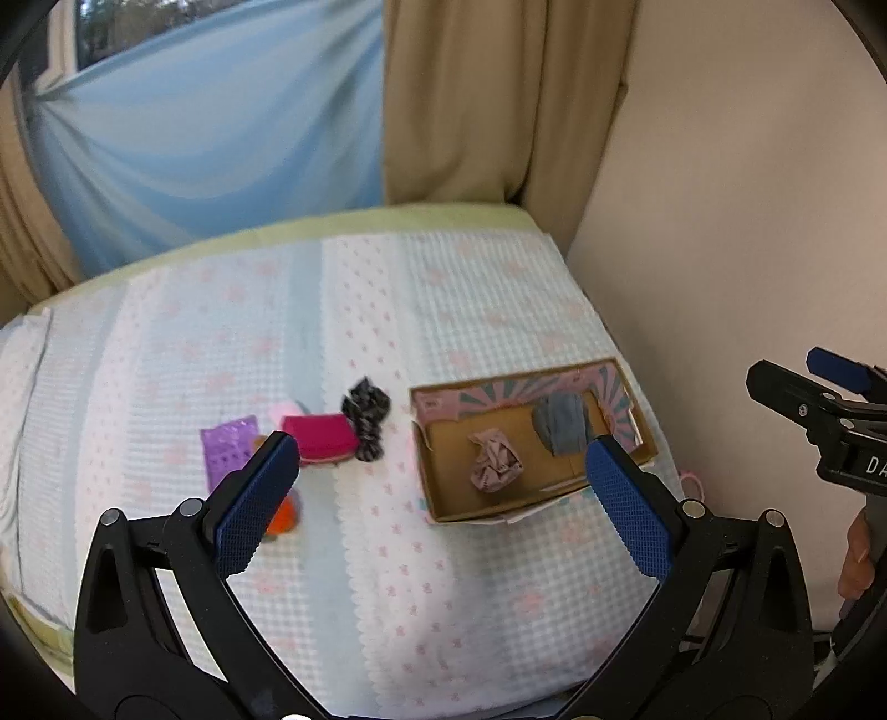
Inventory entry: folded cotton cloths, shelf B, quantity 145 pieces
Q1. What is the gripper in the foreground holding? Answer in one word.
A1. Nothing

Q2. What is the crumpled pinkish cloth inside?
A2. An open cardboard box

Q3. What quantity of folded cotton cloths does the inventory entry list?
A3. The entry lists 145 pieces.

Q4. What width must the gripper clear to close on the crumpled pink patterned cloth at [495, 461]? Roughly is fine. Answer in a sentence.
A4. It measures about 6 centimetres.

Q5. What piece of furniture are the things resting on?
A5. A bed

